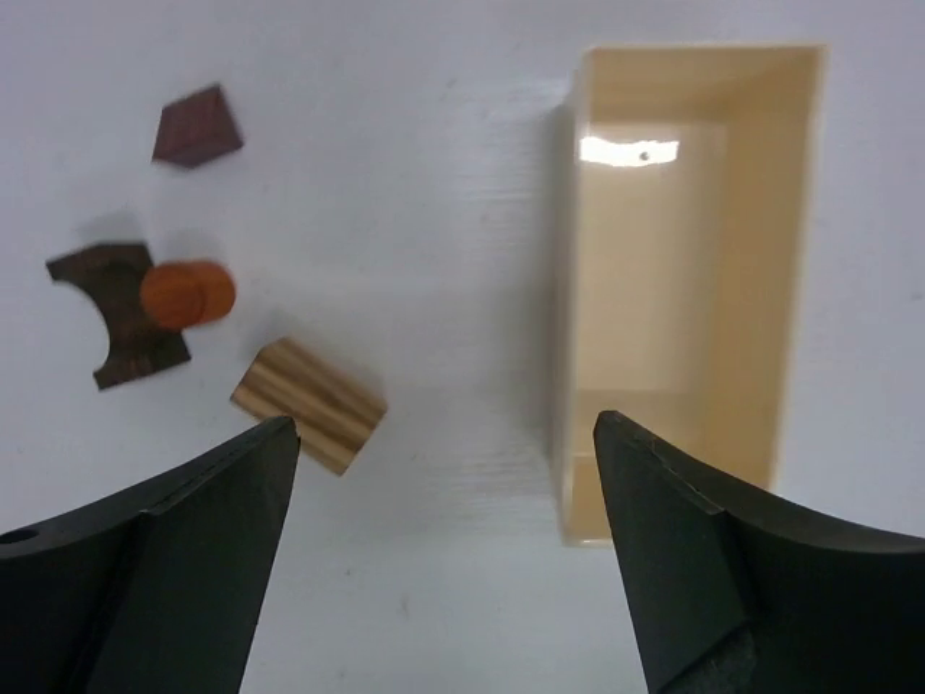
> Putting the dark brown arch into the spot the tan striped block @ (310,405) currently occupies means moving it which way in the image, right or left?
Right.
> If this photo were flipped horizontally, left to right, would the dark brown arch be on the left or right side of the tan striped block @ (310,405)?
Right.
